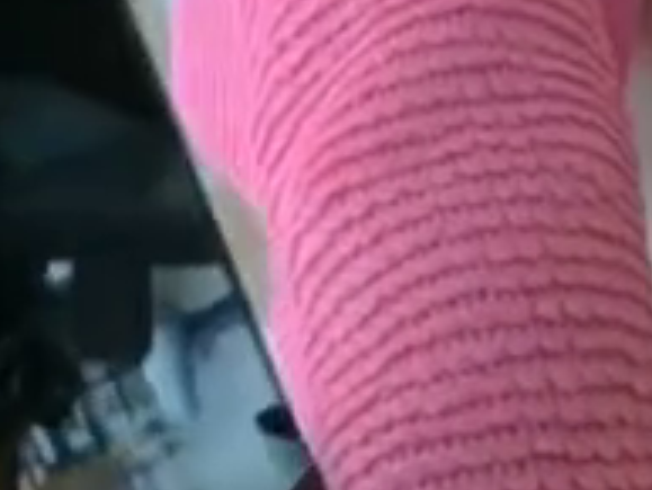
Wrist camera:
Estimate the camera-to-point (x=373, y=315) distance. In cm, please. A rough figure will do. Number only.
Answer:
7
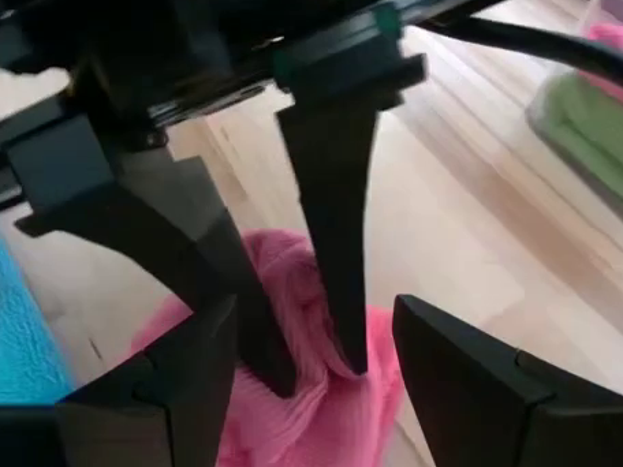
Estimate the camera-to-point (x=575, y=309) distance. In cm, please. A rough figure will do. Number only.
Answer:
22
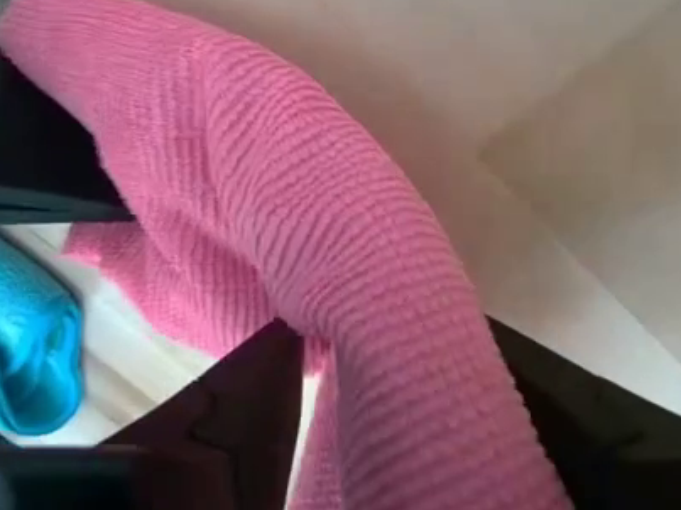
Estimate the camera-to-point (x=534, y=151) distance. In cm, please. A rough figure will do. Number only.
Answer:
9
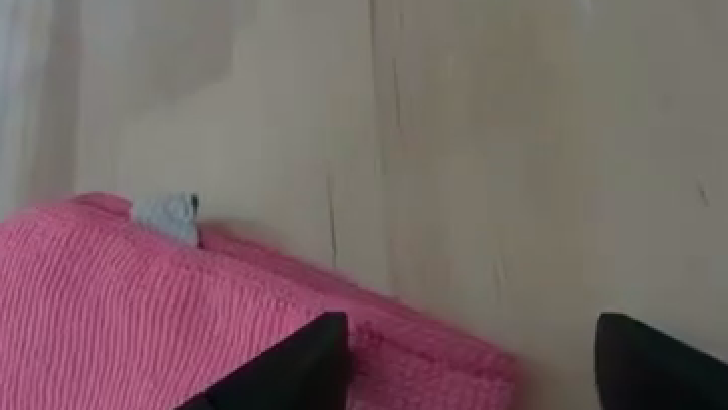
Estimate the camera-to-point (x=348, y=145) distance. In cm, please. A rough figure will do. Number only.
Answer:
16
